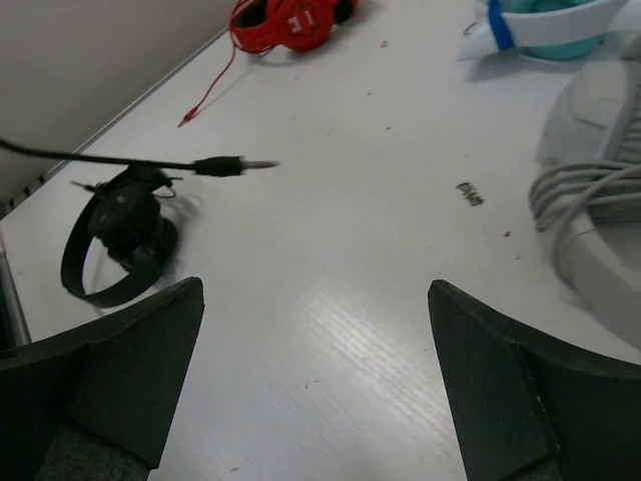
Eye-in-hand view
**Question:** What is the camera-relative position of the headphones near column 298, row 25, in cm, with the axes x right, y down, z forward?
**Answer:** (-3.8, -26.7, 49.2)

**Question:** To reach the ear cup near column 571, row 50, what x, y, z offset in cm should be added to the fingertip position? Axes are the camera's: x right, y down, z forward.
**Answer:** (22.5, -18.8, 20.3)

